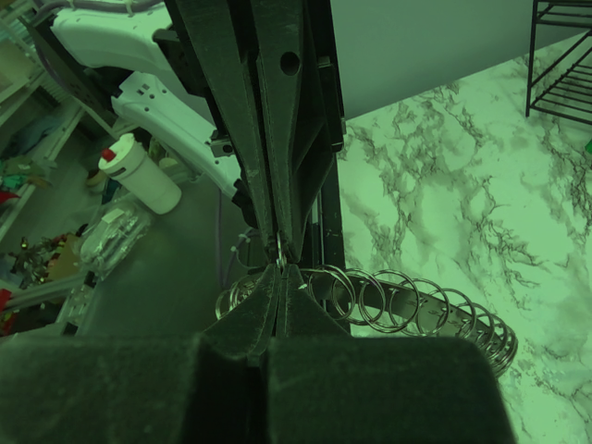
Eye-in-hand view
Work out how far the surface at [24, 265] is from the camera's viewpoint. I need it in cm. The camera is 185.5 cm from the surface at [24, 265].
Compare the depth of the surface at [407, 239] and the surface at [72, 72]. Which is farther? My answer is the surface at [407, 239].
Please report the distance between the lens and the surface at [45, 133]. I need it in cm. 232.3 cm or so.
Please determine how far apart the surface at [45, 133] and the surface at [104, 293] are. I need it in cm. The distance is about 215.0 cm.
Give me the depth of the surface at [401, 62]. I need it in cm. That's 66.4 cm.
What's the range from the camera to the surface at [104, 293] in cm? Estimated at 73.0 cm.
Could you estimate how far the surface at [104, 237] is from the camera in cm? Estimated at 74.2 cm.
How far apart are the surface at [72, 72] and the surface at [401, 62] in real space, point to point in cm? Best guess: 53.0 cm.
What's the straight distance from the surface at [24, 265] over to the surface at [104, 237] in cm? That's roughly 151.8 cm.
